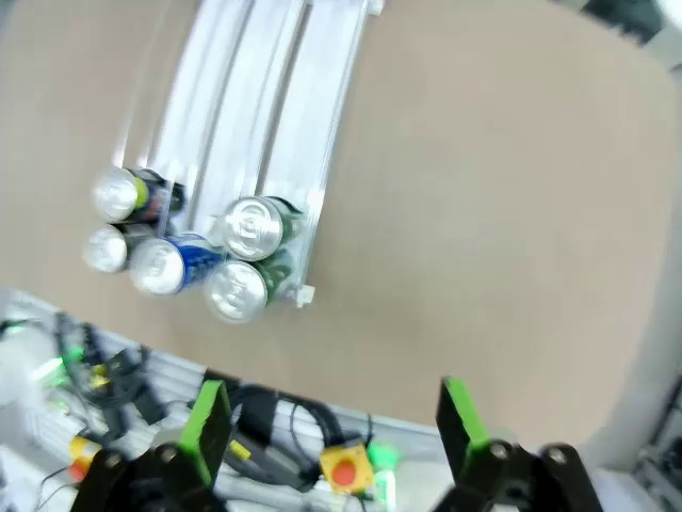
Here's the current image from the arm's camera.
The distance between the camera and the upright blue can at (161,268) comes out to 12.2 inches.
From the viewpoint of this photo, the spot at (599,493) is 52.0 inches away.
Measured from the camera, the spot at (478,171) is 16.6 inches away.
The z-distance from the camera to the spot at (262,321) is 18.1 inches.
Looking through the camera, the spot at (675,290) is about 50.6 inches away.
